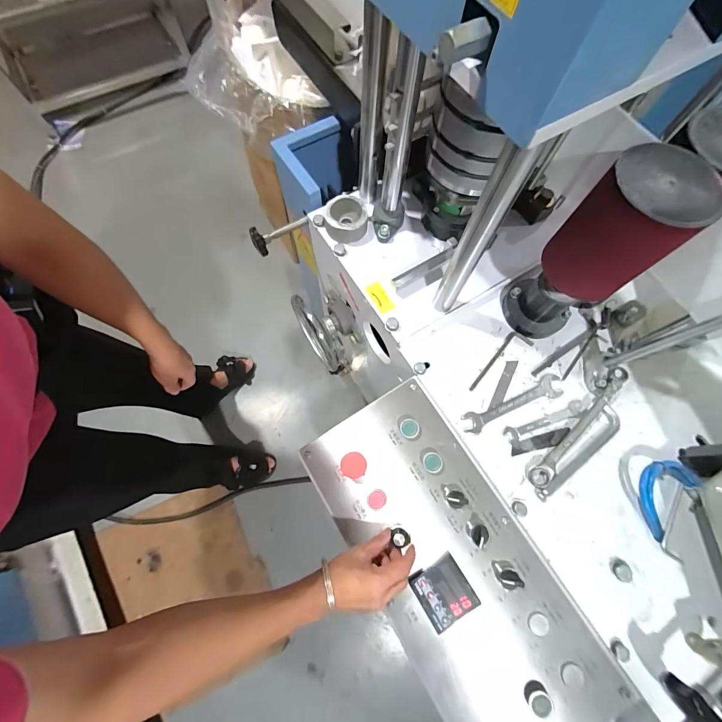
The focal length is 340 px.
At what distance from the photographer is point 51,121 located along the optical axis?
1.59 m

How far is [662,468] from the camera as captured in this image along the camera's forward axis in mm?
481

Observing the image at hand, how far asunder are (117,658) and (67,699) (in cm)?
3.6

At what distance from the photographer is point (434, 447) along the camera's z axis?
52.0 cm

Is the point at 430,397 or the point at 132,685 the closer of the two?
the point at 132,685

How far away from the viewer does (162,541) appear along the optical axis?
1.09 m

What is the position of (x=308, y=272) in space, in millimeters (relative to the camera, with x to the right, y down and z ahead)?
(-216, -367, 1392)

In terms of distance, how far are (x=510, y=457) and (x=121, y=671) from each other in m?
0.51

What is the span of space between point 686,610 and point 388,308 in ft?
1.94

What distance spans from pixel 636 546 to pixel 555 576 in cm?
12.6

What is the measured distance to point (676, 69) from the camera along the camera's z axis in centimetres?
30.0

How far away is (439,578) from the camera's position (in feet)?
1.54

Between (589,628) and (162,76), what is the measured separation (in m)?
2.58

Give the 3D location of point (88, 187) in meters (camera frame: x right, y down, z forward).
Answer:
(-1.277, -0.816, 1.582)

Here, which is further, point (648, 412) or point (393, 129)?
point (648, 412)

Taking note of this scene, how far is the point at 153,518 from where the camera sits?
1091mm

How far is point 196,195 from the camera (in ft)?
5.26

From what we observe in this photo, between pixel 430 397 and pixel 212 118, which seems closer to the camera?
pixel 430 397

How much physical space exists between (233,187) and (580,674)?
1.88 meters

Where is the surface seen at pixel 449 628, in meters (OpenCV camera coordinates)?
(0.121, 0.366, 0.461)

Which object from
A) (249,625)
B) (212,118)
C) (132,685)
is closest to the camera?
(132,685)

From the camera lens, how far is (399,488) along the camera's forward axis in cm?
51.2

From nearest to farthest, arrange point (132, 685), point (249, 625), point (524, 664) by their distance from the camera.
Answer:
1. point (132, 685)
2. point (249, 625)
3. point (524, 664)
